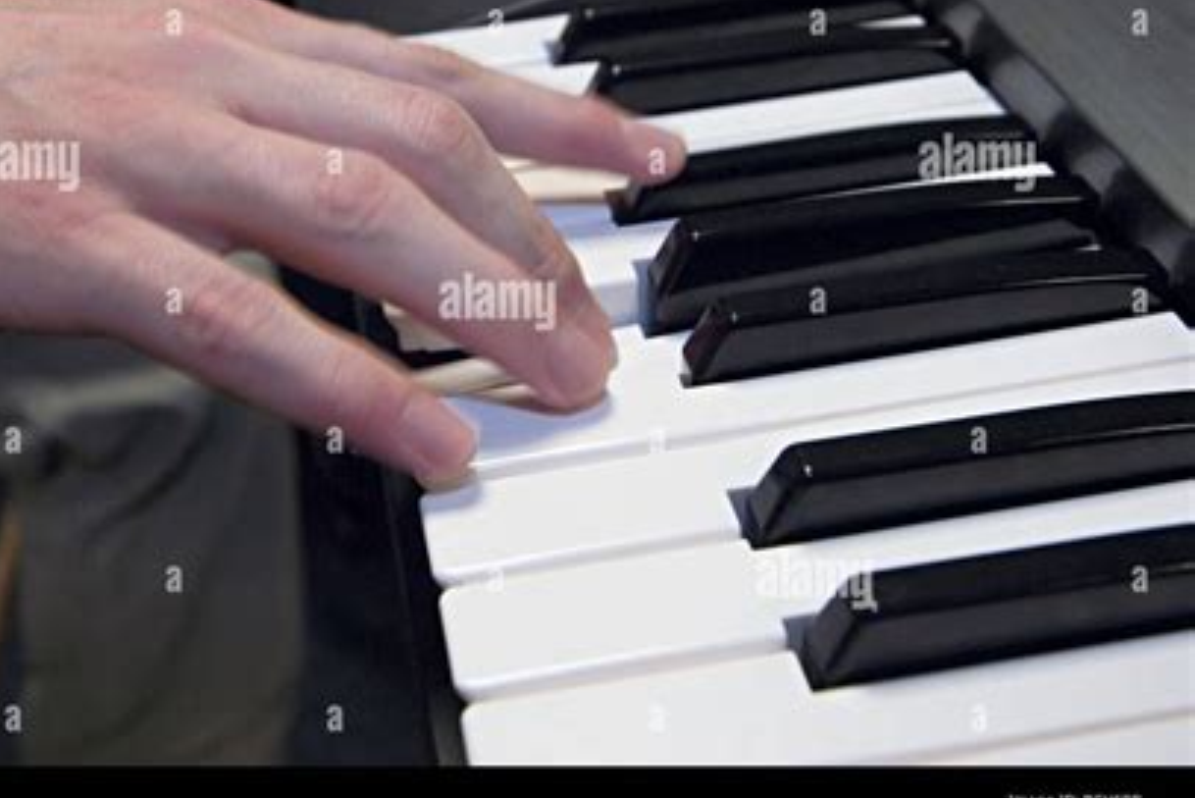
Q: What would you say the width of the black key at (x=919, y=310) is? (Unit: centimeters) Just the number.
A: 1.3
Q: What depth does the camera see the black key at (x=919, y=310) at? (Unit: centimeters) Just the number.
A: 45.7
